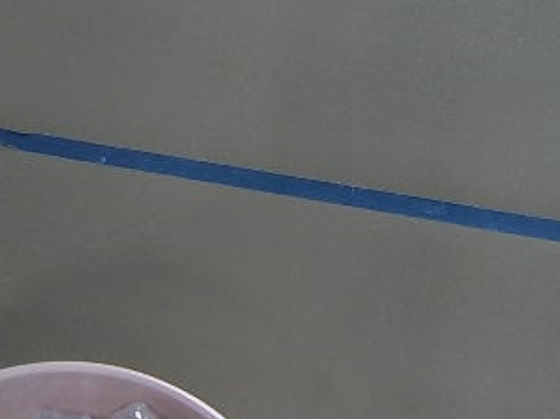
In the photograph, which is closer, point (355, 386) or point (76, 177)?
point (355, 386)

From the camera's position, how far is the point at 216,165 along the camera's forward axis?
0.434 meters

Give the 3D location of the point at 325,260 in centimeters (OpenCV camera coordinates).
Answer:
(2.2, 2.4, 41.8)

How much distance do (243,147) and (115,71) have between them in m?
0.080

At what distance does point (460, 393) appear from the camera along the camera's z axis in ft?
1.310

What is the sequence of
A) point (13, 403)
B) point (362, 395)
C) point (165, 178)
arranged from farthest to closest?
point (165, 178) > point (362, 395) > point (13, 403)

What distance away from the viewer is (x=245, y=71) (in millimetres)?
439

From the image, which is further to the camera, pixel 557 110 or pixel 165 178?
pixel 165 178

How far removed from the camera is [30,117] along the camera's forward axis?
45.3 centimetres

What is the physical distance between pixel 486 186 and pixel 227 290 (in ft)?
0.443

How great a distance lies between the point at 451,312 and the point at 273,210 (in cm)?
9.9

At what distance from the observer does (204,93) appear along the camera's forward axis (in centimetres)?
44.0

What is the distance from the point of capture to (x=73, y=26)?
0.457m

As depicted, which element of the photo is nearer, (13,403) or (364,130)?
(13,403)

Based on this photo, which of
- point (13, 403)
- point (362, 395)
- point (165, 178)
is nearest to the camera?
point (13, 403)

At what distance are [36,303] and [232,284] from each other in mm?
97

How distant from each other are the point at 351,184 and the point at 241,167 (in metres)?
0.055

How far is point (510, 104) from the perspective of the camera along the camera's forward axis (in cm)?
41.4

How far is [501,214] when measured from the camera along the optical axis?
0.407 meters

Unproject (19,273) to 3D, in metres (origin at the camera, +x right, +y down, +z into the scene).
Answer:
(-0.127, 0.030, 0.442)

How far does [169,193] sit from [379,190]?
0.342 ft

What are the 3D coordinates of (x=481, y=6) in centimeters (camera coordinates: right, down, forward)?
(10.2, -10.3, 42.3)

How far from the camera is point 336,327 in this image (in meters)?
0.413
